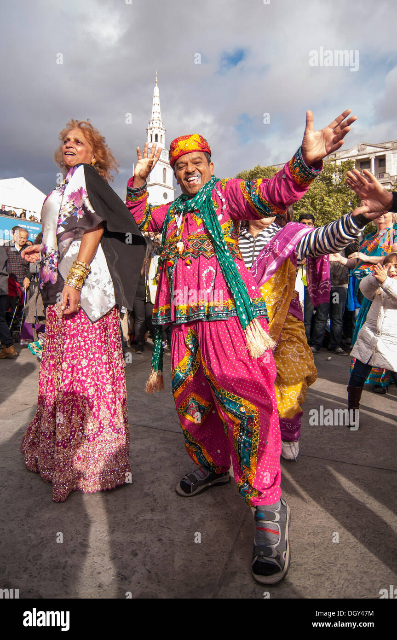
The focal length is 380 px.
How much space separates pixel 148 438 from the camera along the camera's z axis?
322 cm

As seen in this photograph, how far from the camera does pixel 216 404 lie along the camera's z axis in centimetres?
201

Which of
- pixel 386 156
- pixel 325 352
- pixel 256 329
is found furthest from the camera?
pixel 386 156

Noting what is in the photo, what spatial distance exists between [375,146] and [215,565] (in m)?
62.6

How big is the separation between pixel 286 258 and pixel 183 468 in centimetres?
161

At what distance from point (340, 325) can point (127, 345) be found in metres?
4.24

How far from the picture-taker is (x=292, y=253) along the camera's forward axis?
2393 millimetres

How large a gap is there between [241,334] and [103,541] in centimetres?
127

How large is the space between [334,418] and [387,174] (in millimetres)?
57159

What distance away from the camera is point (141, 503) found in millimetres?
2258

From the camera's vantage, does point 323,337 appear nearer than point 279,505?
No

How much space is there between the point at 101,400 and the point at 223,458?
84 centimetres

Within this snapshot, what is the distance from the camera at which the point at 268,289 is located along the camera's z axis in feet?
8.19

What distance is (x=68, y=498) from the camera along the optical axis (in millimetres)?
2316

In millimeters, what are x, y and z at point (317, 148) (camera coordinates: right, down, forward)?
(481, -690, 1539)

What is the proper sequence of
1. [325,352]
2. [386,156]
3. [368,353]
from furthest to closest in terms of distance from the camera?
[386,156] → [325,352] → [368,353]

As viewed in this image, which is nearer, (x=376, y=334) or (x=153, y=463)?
(x=153, y=463)

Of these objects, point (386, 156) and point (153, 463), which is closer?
point (153, 463)

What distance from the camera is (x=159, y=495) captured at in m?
2.35

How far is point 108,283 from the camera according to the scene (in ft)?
7.95

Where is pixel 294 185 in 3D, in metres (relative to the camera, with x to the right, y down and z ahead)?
(0.41, -0.57, 1.61)

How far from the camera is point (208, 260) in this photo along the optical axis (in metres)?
1.96

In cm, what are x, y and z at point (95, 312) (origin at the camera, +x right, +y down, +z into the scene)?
(-63, -4, 234)
